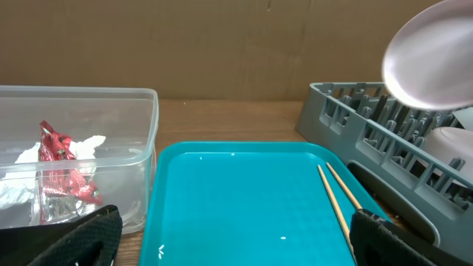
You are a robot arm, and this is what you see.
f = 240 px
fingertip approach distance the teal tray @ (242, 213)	0.161 m.
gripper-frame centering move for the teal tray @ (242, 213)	Right 0.006 m, then down 0.154 m.
